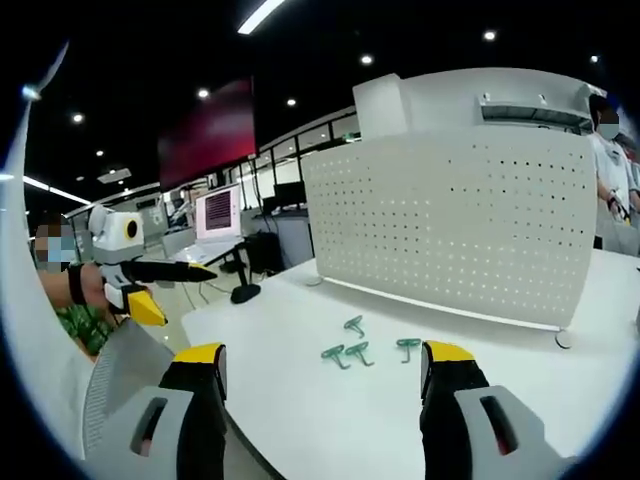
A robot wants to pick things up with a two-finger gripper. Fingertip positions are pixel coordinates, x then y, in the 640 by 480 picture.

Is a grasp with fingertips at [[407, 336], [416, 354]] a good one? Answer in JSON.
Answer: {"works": true}

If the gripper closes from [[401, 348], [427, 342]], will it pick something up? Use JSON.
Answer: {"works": false, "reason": "finger_hits_object"}

